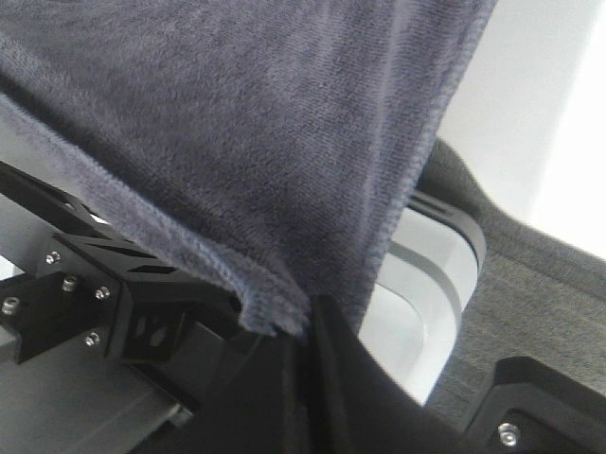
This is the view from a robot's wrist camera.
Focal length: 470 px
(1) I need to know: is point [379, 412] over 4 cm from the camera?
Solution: yes
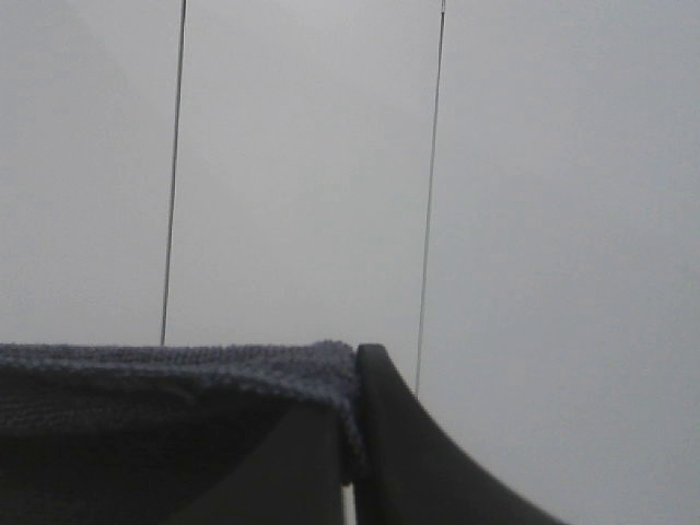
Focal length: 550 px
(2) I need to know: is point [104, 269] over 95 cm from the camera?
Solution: no
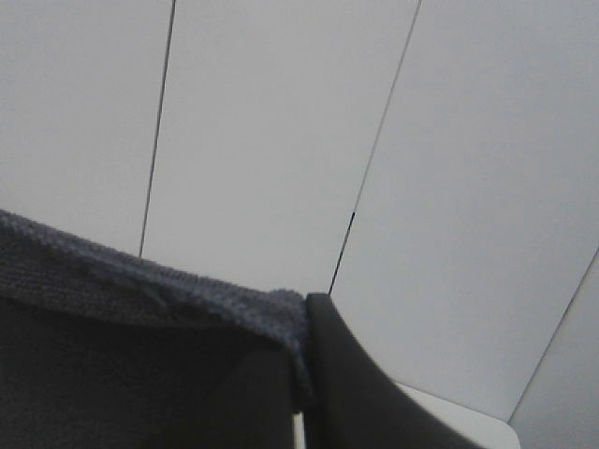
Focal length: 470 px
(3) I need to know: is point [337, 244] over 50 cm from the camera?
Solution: yes
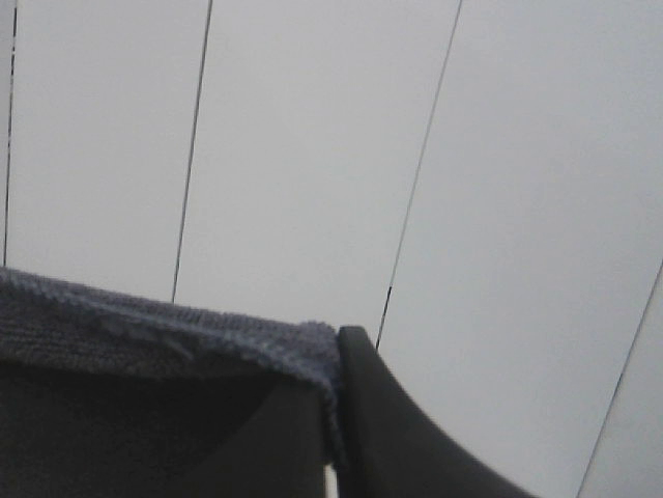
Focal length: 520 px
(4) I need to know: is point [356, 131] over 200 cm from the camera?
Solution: no
